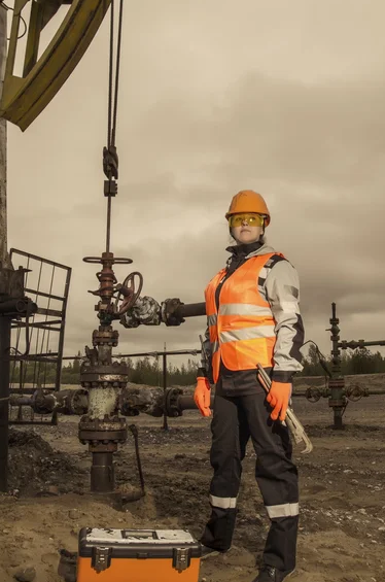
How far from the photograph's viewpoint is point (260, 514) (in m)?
5.38

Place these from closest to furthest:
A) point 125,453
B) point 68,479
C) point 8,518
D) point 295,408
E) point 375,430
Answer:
point 8,518 < point 68,479 < point 125,453 < point 375,430 < point 295,408

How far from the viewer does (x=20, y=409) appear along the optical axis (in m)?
8.23

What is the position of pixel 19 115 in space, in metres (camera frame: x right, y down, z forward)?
(-1.64, -1.65, 5.83)

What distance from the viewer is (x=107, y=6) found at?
5210 mm

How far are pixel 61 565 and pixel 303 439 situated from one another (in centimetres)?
154

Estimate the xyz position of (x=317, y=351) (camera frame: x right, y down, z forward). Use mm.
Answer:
(2467, 1199, 12124)

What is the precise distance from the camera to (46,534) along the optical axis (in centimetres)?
386

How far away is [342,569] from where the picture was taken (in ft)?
12.4

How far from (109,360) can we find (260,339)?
1.46 meters

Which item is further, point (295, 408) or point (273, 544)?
point (295, 408)

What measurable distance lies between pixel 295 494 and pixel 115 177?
291 centimetres

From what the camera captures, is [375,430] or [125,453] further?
[375,430]

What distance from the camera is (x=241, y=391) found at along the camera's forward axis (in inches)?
143

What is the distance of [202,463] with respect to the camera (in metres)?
8.28

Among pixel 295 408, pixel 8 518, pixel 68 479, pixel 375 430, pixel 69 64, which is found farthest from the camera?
pixel 295 408

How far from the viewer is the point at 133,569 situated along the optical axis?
312cm

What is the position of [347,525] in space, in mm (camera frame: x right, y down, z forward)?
(1270, 1924, 5022)

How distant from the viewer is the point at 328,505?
5.73 meters

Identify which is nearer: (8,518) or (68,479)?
(8,518)

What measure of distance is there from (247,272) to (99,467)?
199cm

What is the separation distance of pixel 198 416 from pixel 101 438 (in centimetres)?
1397

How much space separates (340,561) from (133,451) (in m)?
6.07
